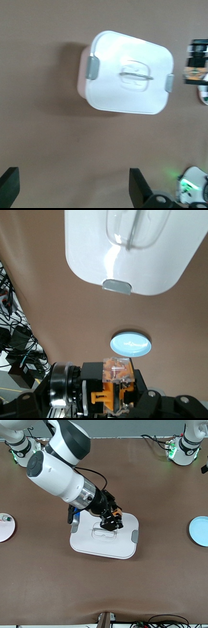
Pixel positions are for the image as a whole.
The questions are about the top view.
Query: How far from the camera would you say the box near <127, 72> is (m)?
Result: ~0.60 meters.
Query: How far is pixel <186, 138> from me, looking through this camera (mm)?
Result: ~1030 millimeters.
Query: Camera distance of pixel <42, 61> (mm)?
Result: ~613 millimeters.
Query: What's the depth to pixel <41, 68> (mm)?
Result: ~614 millimeters.
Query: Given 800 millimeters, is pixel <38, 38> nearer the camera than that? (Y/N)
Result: Y.
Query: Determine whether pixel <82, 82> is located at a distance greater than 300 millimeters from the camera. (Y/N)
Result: Y.
